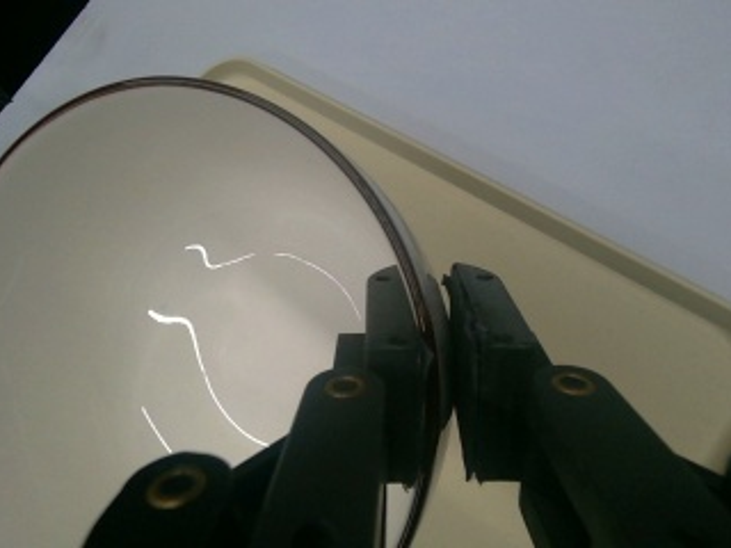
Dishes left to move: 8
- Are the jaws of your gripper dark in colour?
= Yes, your gripper's jaws are dark.
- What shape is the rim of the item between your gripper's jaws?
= Round, like a circle
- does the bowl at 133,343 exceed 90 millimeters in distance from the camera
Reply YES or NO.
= YES.
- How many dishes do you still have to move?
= 8 dishes
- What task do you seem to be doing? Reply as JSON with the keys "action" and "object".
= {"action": "gripping by the rim", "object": "white bowl"}
